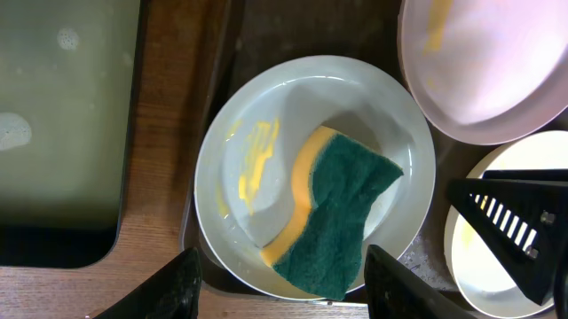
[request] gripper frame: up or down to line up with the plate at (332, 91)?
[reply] Up
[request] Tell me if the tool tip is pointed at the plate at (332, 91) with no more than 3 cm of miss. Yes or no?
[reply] No
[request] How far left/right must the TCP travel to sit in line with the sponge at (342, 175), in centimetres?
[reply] 4 cm right
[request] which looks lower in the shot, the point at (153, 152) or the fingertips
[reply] The fingertips
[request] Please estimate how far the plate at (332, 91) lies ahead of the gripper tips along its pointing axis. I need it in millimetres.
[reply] 153 mm
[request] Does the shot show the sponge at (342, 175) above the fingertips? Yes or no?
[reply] Yes
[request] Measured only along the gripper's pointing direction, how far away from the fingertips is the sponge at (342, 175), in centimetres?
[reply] 10 cm
